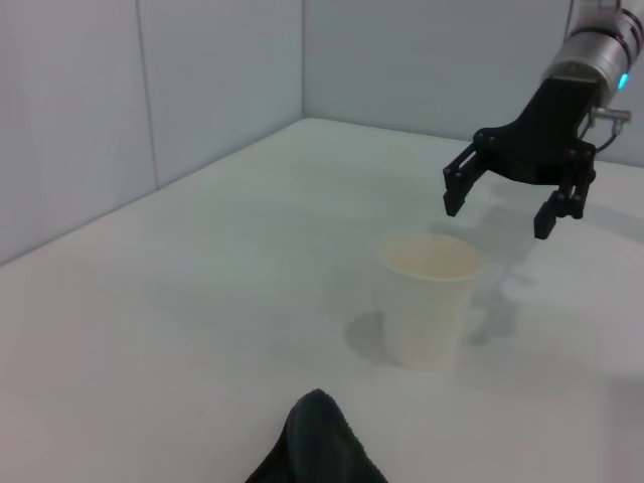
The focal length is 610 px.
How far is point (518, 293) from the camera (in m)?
0.549
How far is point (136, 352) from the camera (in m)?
0.451
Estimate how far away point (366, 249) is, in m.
0.616
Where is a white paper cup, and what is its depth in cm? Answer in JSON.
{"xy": [429, 313], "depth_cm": 41.7}
